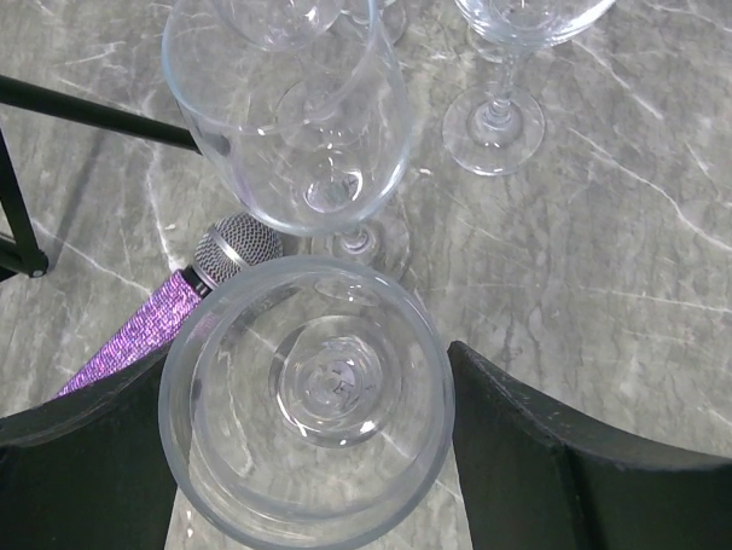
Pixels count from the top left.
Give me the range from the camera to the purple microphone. 28.4 cm
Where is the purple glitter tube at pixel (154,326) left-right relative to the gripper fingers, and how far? 11.3 cm to the left
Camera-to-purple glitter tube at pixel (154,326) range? 29.2 cm
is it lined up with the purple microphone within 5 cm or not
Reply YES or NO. NO
